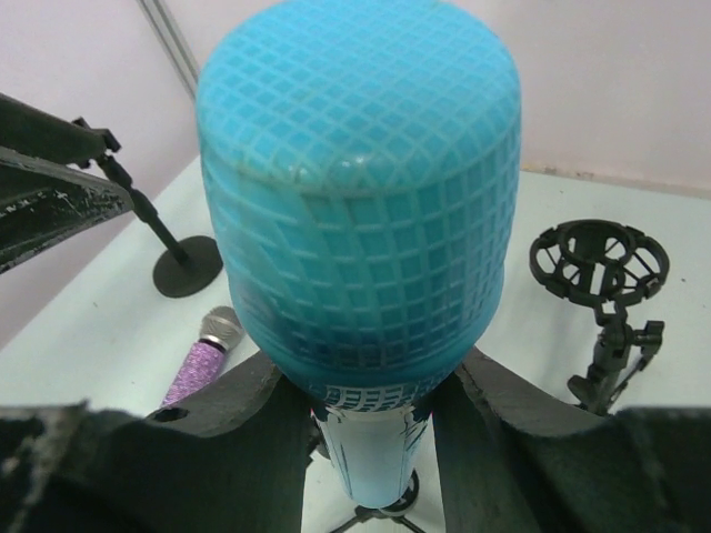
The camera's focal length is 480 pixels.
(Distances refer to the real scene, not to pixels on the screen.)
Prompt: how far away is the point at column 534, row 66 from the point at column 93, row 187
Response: Roughly 54.1 centimetres

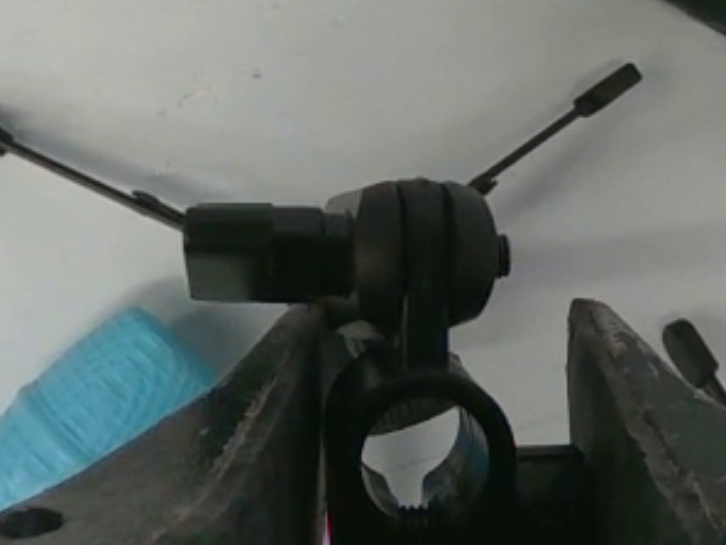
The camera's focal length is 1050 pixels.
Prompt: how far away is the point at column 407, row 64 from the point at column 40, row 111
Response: Roughly 11.5 centimetres

